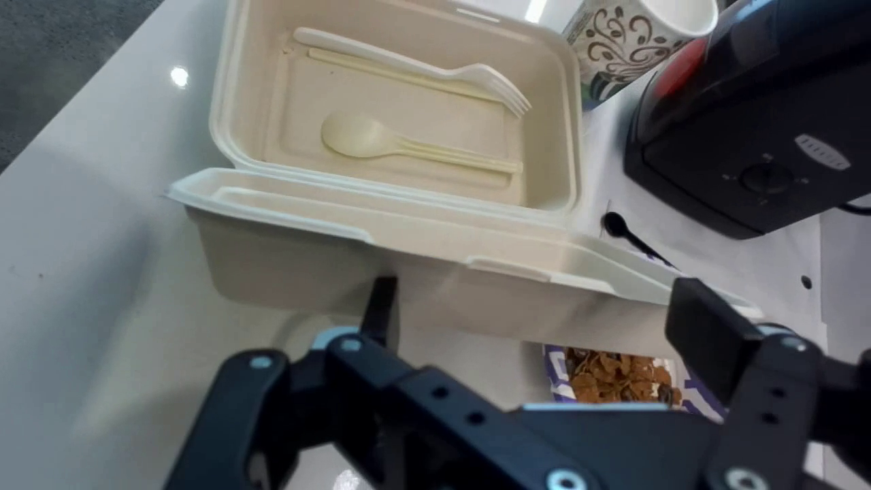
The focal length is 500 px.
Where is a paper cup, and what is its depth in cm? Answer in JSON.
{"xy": [624, 35], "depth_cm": 32.9}
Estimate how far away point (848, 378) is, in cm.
11.1
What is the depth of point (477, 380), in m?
0.319
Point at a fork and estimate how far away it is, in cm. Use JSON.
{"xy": [476, 73], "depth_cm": 37.4}
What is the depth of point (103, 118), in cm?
28.9
